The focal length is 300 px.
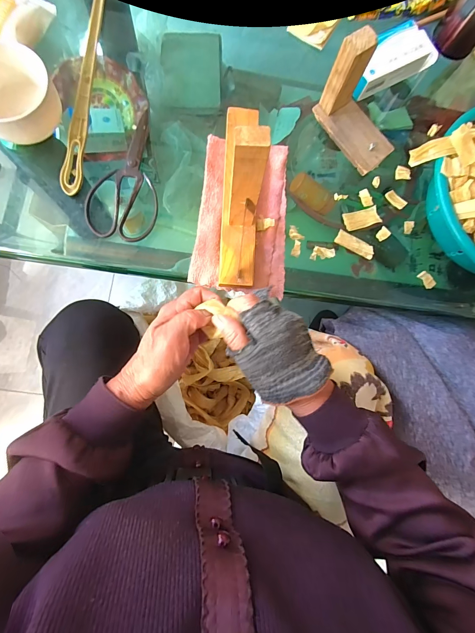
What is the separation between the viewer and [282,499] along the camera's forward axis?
0.28 metres

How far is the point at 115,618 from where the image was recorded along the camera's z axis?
15.5cm

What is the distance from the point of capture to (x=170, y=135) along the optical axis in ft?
2.23

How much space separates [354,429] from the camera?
0.28m

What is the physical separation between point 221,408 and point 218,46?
2.965 ft

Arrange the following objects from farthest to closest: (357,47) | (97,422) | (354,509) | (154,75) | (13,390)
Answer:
1. (13,390)
2. (154,75)
3. (357,47)
4. (354,509)
5. (97,422)

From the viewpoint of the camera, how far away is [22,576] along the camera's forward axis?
0.21 meters

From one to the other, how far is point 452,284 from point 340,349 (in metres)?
0.59

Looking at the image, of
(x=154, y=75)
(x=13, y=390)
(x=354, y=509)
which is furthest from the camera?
(x=13, y=390)

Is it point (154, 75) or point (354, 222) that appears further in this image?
point (154, 75)

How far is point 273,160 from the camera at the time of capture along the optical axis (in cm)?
44.5

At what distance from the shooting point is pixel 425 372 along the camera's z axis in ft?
1.47

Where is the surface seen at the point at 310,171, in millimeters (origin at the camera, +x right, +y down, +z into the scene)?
(193, -382, 786)

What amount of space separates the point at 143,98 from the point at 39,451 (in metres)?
0.71

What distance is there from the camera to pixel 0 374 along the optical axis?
2.591ft

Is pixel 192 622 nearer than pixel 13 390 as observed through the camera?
Yes

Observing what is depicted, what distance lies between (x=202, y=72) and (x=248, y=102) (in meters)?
0.13

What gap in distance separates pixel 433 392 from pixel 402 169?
346 millimetres

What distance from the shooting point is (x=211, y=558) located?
186 millimetres

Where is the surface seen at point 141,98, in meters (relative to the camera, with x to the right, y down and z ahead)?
(-0.209, -0.477, 0.651)

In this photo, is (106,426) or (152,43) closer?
(106,426)

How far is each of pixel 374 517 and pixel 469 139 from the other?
45.3 centimetres

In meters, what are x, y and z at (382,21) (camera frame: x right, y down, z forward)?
(0.248, -0.507, 0.512)
